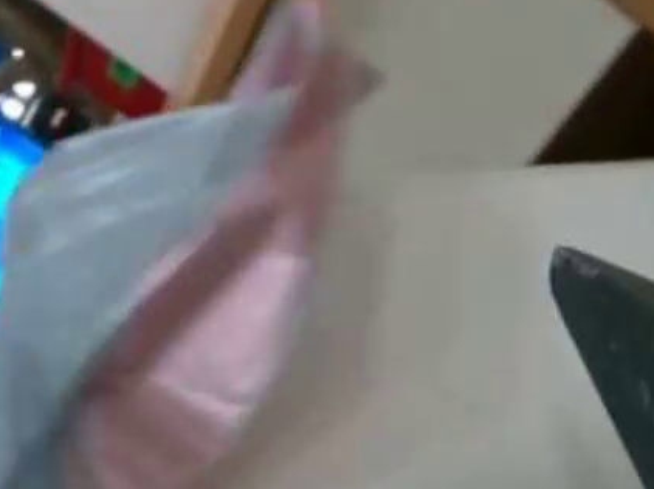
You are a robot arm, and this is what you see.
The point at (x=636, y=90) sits 72 cm from the camera.
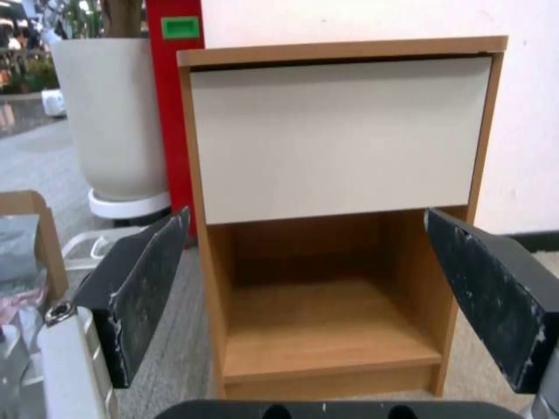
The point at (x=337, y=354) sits 48 cm from the camera.
